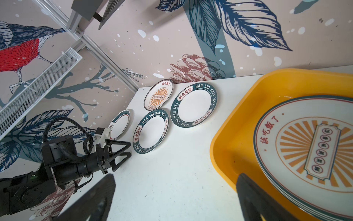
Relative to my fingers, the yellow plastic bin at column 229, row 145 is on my right.
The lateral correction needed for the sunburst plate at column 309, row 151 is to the right.
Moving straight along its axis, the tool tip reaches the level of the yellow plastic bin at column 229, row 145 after 6.2 inches.
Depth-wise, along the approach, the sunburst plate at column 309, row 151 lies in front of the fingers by 3.5 inches.
